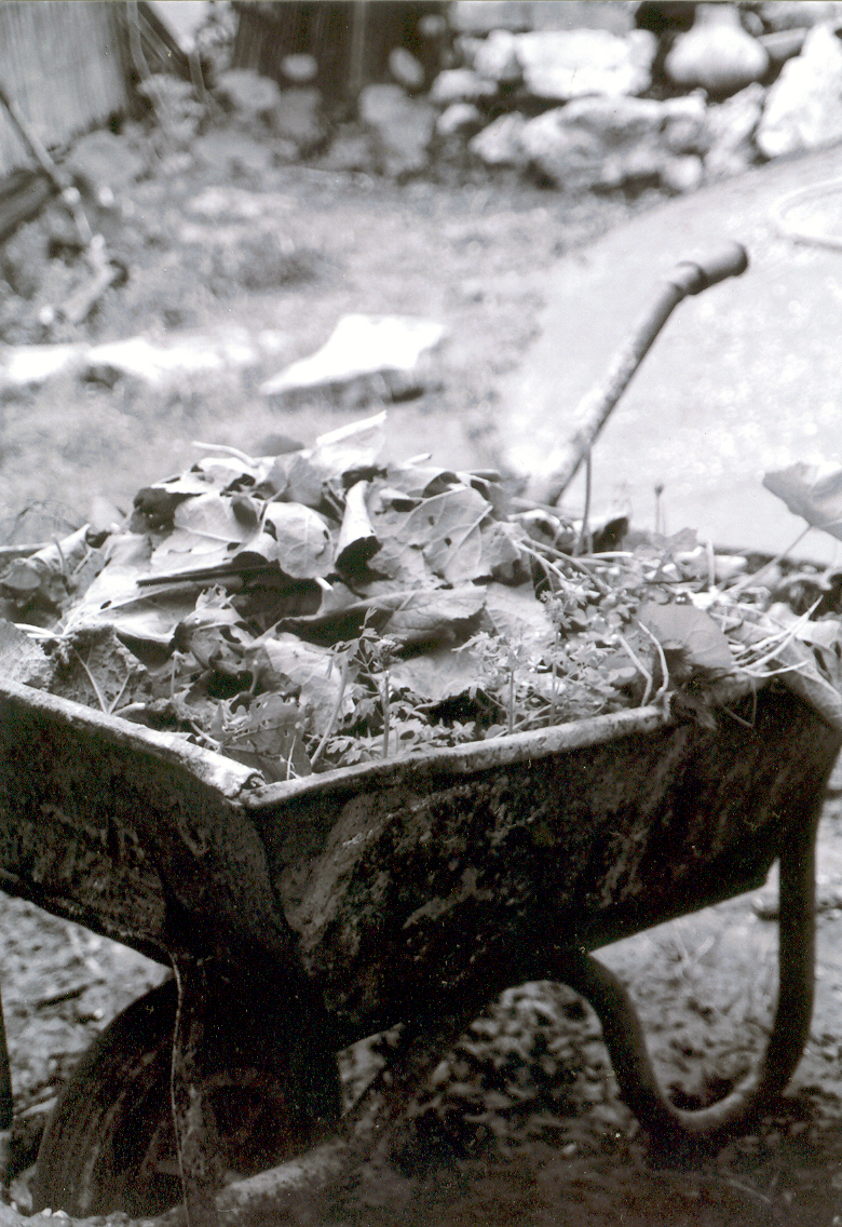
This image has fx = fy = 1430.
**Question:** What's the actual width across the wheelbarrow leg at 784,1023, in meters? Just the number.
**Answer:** 0.277

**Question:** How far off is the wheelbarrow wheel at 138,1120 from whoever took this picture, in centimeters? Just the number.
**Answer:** 139.7

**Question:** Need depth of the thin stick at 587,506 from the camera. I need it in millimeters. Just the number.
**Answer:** 1463

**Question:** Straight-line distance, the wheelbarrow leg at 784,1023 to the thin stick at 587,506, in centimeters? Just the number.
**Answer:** 59.6

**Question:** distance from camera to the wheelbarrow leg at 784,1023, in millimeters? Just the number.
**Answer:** 1532

